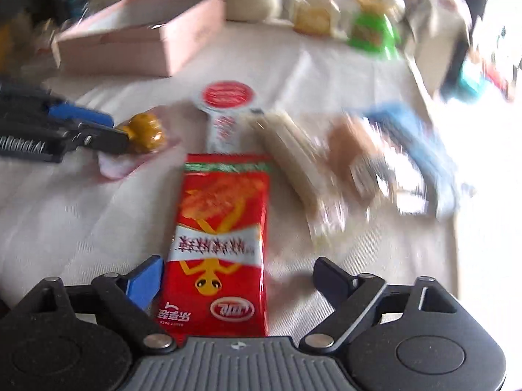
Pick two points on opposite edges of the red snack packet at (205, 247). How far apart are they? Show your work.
True span ≈ 5.3 cm
Edges: (170, 247), (265, 249)
Apparent span = √((265 - 170)² + (249 - 247)²) = 95 px
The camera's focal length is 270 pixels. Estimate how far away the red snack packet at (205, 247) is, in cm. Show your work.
Distance from the camera = focal length · true span / apparent span = 270 · 5.3 / 95 = 15.1 cm
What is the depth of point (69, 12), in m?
0.590
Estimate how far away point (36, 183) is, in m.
0.195
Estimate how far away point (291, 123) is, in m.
0.211
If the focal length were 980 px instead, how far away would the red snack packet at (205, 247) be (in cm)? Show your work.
Distance from the camera = focal length · true span / apparent span = 980 · 5.3 / 95 = 54.7 cm
